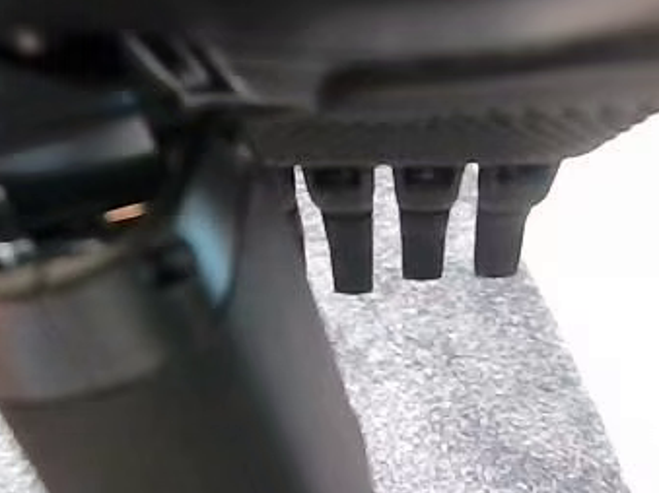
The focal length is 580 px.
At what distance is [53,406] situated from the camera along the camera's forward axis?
62mm

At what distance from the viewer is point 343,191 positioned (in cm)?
11.7

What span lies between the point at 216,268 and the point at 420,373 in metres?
0.47

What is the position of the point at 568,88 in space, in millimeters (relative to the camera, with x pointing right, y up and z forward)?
(24, 16, 60)

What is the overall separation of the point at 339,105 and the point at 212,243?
19 mm

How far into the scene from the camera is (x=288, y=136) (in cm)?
7.3

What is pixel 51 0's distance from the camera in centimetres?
5.3

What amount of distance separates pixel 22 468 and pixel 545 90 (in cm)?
52.8

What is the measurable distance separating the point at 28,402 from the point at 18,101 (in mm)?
30

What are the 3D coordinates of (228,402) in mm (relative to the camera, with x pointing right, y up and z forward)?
(-12, -18, 65)

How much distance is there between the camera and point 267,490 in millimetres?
71

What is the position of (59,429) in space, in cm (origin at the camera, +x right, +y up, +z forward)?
(-3.0, -2.0, 6.3)

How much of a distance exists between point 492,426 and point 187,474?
0.48m

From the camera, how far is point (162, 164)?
6.3 centimetres

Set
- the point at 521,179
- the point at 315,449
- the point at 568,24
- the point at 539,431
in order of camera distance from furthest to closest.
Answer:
1. the point at 539,431
2. the point at 521,179
3. the point at 315,449
4. the point at 568,24

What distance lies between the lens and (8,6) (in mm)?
53

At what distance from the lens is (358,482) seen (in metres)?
0.09

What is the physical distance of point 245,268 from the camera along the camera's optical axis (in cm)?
6.5

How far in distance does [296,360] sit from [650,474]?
55.2 cm

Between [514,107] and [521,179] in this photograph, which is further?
[521,179]

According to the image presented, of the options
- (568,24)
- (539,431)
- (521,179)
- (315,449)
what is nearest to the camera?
(568,24)

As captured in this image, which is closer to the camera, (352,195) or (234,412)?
(234,412)

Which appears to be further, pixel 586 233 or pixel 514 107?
pixel 586 233
